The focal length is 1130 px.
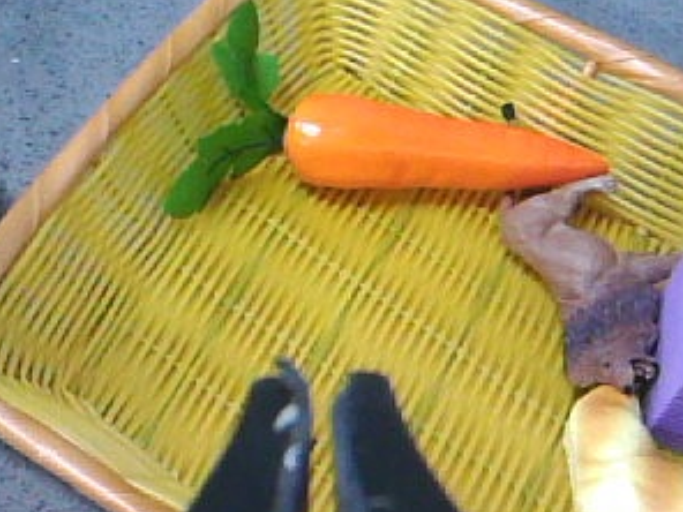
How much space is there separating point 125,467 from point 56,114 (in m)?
0.206

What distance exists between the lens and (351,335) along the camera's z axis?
46.1cm

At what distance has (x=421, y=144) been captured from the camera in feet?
1.554

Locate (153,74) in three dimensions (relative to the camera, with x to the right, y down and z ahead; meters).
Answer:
(-0.075, -0.072, 0.445)

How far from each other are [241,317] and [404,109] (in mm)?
112

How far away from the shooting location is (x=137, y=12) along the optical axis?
55.4cm

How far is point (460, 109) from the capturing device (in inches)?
20.44

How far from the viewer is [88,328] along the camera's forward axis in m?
0.430

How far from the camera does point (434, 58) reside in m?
0.514

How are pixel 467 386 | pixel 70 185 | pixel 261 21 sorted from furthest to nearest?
pixel 261 21
pixel 467 386
pixel 70 185

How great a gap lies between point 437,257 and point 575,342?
72mm

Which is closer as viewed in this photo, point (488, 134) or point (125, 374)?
point (125, 374)

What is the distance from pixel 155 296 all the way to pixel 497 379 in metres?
0.140

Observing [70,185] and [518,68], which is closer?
[70,185]

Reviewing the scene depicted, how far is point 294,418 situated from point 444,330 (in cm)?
36.9

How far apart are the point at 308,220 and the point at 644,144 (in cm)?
14.9

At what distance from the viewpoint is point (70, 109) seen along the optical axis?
513 millimetres

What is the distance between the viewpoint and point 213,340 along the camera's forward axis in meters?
0.450

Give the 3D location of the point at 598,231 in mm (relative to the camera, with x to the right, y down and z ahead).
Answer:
(113, -11, 504)

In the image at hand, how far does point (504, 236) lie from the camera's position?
47.9 cm

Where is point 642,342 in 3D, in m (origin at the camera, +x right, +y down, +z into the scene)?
(0.115, 0.033, 0.443)

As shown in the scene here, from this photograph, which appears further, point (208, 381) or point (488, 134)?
point (488, 134)

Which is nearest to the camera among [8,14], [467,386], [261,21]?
[467,386]
